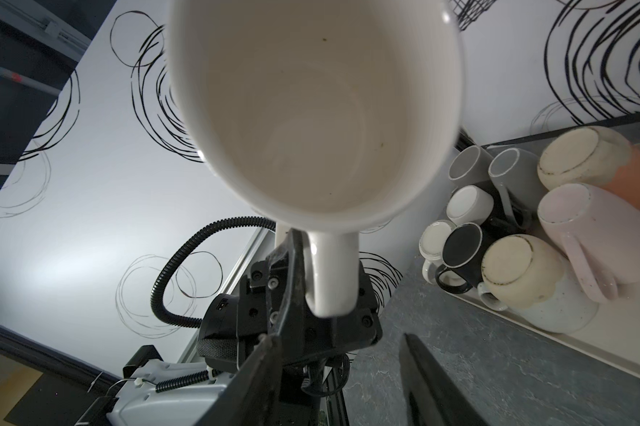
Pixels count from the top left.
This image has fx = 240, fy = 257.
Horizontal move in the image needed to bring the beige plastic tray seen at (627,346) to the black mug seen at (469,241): left.
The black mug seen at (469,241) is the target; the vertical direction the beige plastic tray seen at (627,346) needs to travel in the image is up.
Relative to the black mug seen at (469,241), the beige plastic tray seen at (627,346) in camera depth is closer.
